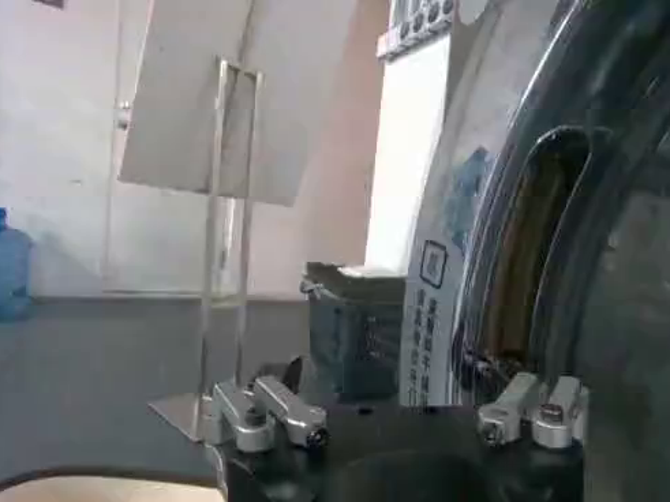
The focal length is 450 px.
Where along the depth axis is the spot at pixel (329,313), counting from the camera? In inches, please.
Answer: About 59.1 in from the camera.
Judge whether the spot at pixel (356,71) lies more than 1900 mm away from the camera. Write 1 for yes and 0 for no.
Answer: 1
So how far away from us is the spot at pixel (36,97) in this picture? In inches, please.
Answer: The spot at pixel (36,97) sits about 106.6 in away.
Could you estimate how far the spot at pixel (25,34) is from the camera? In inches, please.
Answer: About 105.0 in.
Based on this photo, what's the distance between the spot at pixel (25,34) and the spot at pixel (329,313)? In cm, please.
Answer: Just about 250.3 cm.
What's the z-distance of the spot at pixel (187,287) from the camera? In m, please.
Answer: Around 3.092 m.
